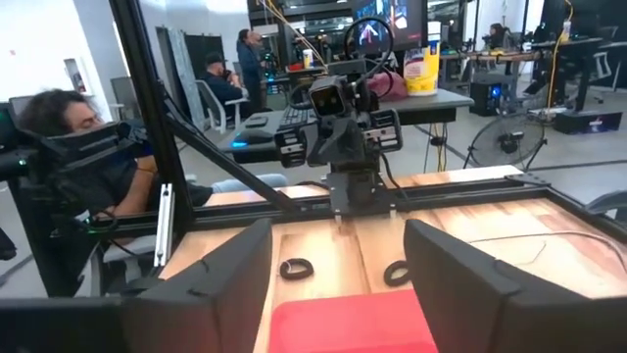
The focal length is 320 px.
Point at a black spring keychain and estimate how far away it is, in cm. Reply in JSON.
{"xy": [295, 263], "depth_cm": 50.5}
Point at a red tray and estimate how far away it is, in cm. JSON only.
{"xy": [360, 324], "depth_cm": 34.3}
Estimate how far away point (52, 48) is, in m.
3.570
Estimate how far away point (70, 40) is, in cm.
360.3
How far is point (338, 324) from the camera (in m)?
0.343
